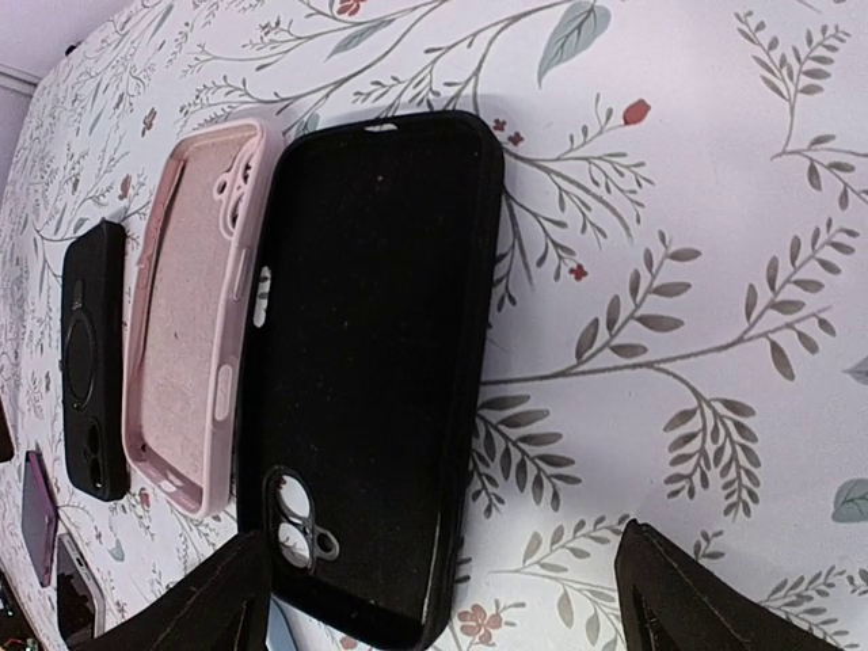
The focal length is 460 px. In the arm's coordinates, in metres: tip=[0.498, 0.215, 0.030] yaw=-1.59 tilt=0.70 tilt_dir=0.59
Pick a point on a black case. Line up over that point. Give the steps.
Black case: pixel (91, 335)
Where the gripper would land: (477, 530)
Error right in the image ≈ -0.204 m
Error up in the image ≈ 0.062 m
Image right, in the arm's axes = (cos(yaw), sin(yaw)) = (cos(-1.59), sin(-1.59)) = (-0.019, -1.000)
Image up, in the arm's axes = (-sin(yaw), cos(yaw)) = (1.000, -0.019)
Move = error right × image right + error up × image up = -0.204 × (-0.019, -1.000) + 0.062 × (1.000, -0.019) = (0.066, 0.203) m
Goal = tip + move = (0.498, 0.215) + (0.066, 0.203) = (0.564, 0.418) m
Distance to move = √(0.066² + 0.203²) = 0.213 m
Lined up already (within 0.02 m)? 0.213 ≥ 0.02, so no
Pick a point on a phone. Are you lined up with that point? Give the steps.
Phone: pixel (79, 596)
Where the gripper would land: (477, 530)
Error right in the image ≈ -0.299 m
Error up in the image ≈ -0.122 m
Image right, in the arm's axes = (cos(yaw), sin(yaw)) = (cos(-1.59), sin(-1.59)) = (-0.019, -1.000)
Image up, in the arm's axes = (-sin(yaw), cos(yaw)) = (1.000, -0.019)
Move = error right × image right + error up × image up = -0.299 × (-0.019, -1.000) + (-0.122) × (1.000, -0.019) = (-0.116, 0.301) m
Goal = tip + move = (0.498, 0.215) + (-0.116, 0.301) = (0.382, 0.516) m
Distance to move = √((-0.116)² + 0.301²) = 0.323 m
Lined up (within 0.02 m)? 0.323 ≥ 0.02, so no
